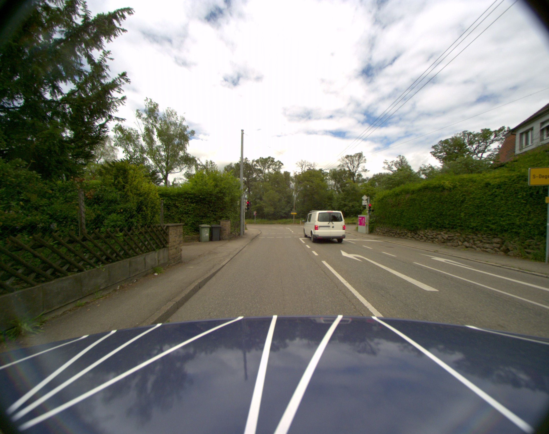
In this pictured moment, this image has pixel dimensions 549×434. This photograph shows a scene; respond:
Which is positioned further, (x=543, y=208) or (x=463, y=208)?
(x=463, y=208)

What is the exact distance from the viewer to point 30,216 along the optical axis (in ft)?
10.8

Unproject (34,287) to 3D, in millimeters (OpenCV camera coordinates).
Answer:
(-3190, 900, 2551)

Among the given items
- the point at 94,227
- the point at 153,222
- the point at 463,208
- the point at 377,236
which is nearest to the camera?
the point at 94,227

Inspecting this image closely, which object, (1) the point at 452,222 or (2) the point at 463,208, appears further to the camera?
(1) the point at 452,222

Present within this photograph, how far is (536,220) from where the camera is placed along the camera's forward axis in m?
6.87

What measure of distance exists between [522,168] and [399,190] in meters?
6.41

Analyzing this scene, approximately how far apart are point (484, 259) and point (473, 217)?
2299 millimetres

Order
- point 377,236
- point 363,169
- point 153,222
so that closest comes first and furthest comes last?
point 153,222 < point 377,236 < point 363,169

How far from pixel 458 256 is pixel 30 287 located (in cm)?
1310

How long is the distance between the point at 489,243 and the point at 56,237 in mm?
14750

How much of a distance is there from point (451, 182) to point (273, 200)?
139 ft

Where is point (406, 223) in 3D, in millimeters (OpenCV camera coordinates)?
(9351, 313, 13758)

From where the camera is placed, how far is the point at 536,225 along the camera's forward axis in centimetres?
688

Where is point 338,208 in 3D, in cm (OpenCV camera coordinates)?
(1519, -250, 4687)

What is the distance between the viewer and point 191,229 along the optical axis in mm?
11874

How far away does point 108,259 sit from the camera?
366 cm

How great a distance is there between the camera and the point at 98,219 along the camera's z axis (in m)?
4.36

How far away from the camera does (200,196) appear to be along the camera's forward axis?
11.7 metres

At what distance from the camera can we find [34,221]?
3.36 meters

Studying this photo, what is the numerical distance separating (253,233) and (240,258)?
12.1 metres

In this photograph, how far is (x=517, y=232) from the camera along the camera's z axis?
749 centimetres

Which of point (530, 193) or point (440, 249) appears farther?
point (440, 249)
